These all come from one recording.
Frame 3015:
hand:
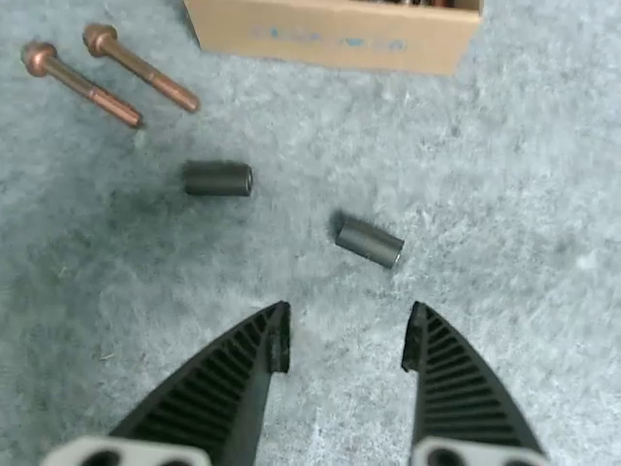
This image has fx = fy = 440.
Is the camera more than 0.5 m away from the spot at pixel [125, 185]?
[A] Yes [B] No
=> B
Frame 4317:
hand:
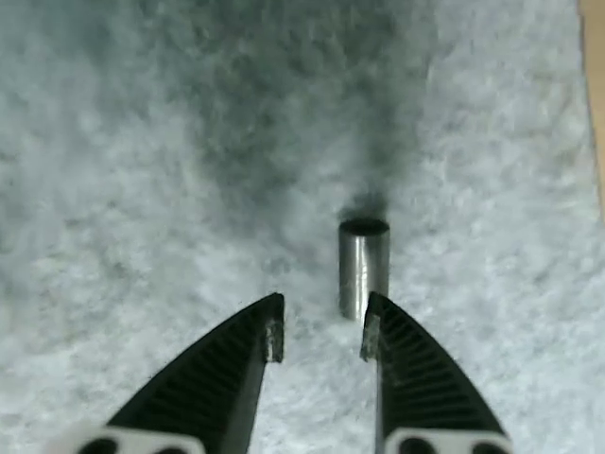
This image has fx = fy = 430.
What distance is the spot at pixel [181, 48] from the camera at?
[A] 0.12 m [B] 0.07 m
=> A
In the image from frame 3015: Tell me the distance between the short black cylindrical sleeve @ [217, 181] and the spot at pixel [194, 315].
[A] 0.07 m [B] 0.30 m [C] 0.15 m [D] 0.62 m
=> A
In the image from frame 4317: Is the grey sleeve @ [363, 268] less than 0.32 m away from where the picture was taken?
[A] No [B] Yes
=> B
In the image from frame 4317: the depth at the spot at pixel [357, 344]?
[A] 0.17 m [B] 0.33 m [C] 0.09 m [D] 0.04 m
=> A
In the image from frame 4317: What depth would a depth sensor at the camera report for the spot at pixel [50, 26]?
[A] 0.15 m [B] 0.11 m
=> B
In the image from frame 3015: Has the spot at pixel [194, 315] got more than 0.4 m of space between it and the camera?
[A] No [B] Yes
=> A
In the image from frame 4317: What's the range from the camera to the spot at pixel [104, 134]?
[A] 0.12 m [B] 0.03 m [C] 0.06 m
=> A
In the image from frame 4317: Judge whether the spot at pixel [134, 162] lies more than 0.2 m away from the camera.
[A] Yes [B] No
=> B
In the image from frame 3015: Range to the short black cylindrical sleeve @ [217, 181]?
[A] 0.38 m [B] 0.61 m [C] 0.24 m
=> C
